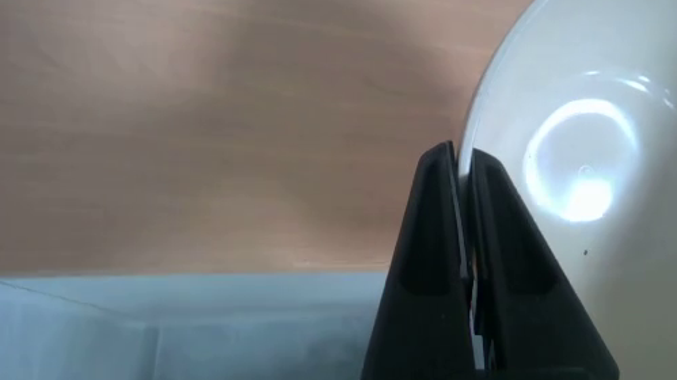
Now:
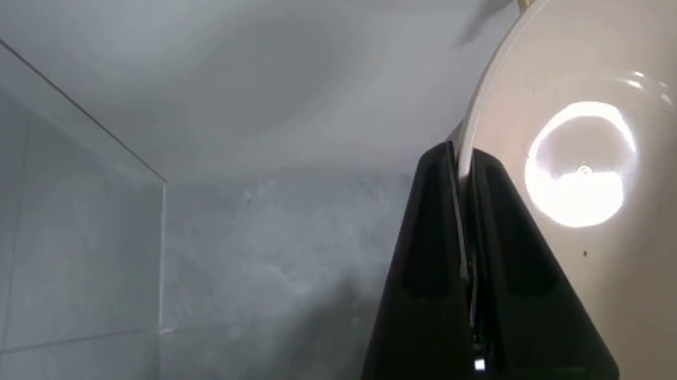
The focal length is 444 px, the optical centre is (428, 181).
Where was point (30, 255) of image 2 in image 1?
out of view
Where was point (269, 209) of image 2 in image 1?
[252, 337]
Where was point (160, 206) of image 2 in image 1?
[156, 334]
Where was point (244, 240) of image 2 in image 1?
[228, 366]
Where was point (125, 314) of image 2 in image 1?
out of view
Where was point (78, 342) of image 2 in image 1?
out of view
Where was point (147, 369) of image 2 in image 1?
out of view
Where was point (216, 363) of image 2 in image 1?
out of view
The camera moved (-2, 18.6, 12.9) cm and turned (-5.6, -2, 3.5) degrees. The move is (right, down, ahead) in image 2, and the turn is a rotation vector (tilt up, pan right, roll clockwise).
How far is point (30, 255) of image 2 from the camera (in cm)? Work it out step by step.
Same point in image 1: out of view, so can't triangulate
Depth by eye ≈ 37.9 cm
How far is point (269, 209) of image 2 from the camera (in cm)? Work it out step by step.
Same point in image 1: (252, 337)
Lens distortion: small
Without the rotation = (252, 337) rotated by (5.6, 2, -3.5) degrees = (283, 298)
Shift in y = 298 - 209 = 89 px
Pixels from centre = 298 - 181 = 117 px
Depth = (focal length × move down - pixels from centre × move ahead) / shift = (444 × 18.6 - 117 × 12.9) / 89 = (8258.4 - 1509.3) / 89 = 6749.1 / 89 = 75.8 cm
